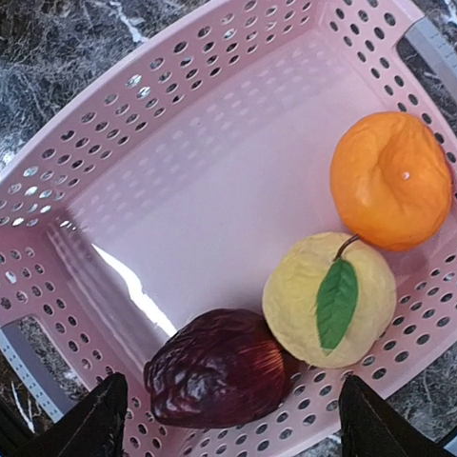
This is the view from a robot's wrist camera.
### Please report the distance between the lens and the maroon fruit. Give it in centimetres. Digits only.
15.9

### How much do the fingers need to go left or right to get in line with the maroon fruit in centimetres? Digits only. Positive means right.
-0.8

